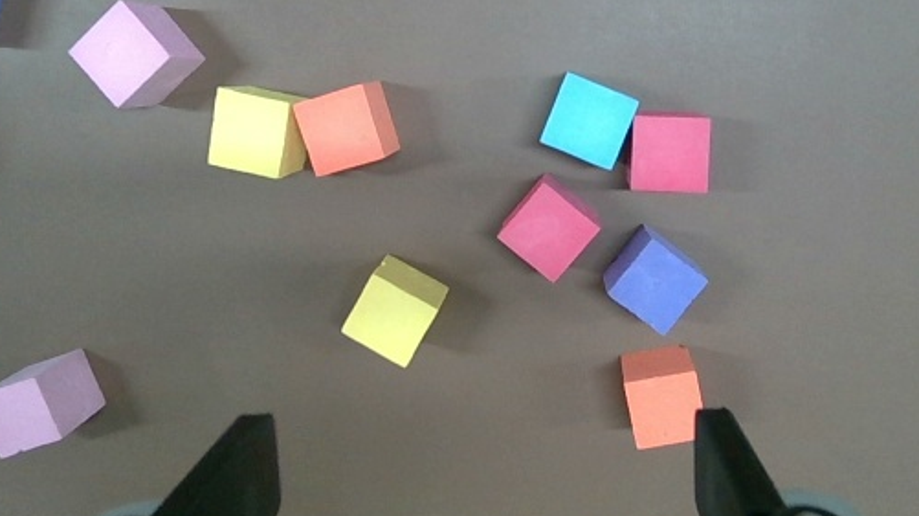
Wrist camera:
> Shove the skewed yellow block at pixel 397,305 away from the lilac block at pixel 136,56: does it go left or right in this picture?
Right.
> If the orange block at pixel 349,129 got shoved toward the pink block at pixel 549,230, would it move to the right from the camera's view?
Yes.
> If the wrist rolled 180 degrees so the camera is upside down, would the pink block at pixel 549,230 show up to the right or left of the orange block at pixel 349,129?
Left.
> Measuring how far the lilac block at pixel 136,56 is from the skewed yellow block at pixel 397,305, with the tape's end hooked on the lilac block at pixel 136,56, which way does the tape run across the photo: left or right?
Right.
